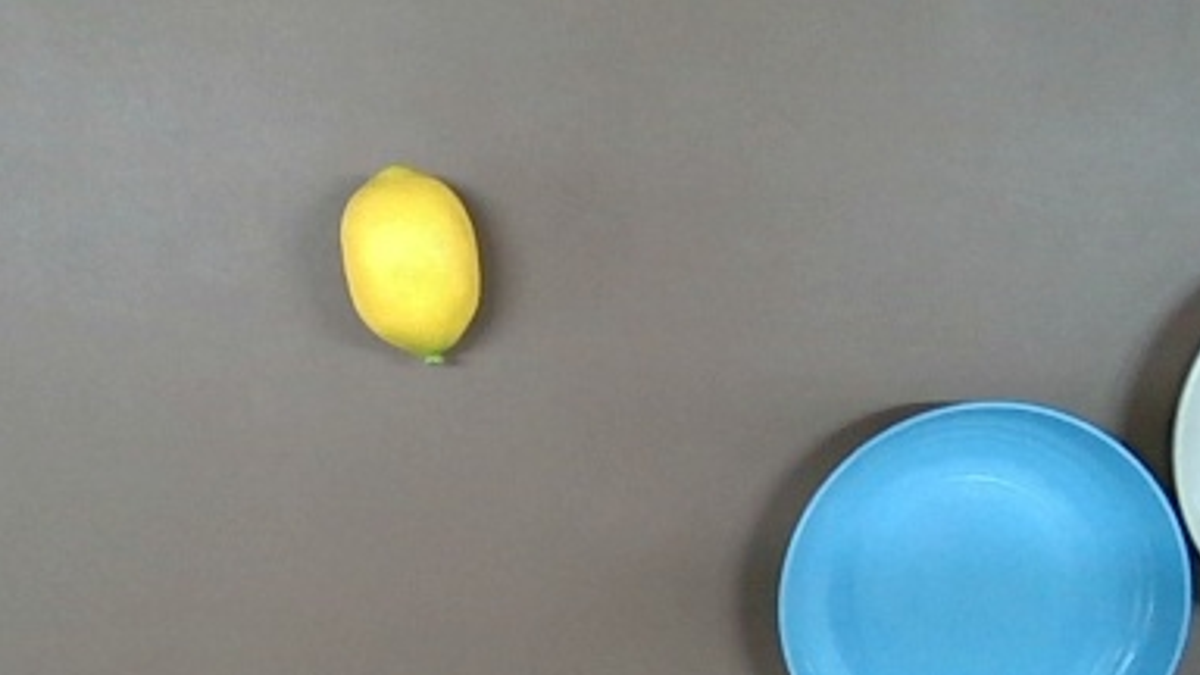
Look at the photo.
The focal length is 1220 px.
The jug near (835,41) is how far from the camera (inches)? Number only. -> not in this picture
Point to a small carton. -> not found
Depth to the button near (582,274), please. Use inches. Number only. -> can't see any button
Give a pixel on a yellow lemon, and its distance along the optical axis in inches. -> (414,260), 22 in
